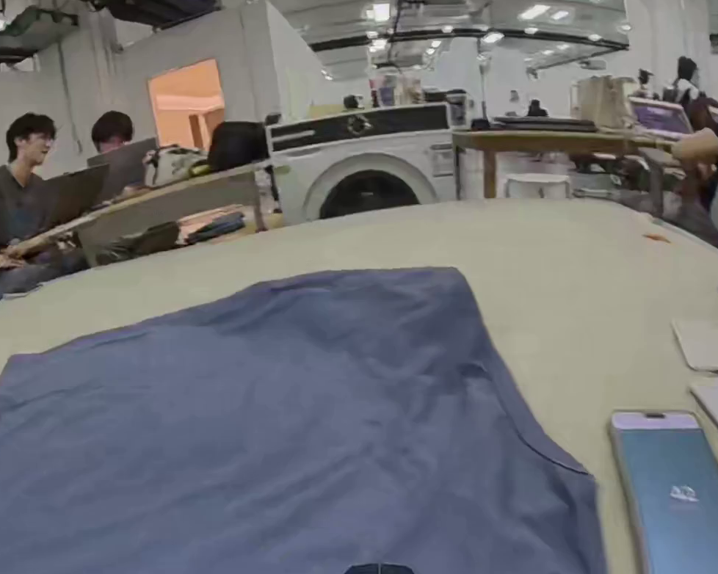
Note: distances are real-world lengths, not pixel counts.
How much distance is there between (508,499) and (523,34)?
337.49 inches

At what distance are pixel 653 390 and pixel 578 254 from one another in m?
0.370

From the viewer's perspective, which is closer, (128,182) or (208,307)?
(208,307)

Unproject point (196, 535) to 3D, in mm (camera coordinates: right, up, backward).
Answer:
(-99, -141, -203)

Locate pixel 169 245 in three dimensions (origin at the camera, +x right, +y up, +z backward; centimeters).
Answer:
(-93.8, 24.0, -196.8)

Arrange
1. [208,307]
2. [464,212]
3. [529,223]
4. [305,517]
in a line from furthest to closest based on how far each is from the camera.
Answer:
1. [464,212]
2. [529,223]
3. [208,307]
4. [305,517]

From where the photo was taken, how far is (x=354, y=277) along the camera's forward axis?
1.456 ft

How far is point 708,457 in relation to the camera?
18.9 centimetres

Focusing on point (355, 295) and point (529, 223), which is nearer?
point (355, 295)

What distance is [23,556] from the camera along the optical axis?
186 millimetres

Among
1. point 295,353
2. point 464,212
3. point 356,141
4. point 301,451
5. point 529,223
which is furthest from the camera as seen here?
point 356,141

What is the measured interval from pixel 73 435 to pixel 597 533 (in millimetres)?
425

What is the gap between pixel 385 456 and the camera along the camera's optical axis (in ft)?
0.813

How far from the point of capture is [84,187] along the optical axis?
4.458ft

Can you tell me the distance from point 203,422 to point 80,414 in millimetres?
164

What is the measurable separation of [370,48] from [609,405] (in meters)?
8.319

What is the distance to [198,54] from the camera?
17.721ft

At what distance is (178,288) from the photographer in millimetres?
717

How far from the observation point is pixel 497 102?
7.132 metres

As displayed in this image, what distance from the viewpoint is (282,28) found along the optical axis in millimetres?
5937

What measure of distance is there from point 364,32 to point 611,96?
7190 millimetres

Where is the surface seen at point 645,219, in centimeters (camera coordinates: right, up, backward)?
(63.8, 18.7, -80.5)

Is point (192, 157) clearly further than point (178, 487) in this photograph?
Yes
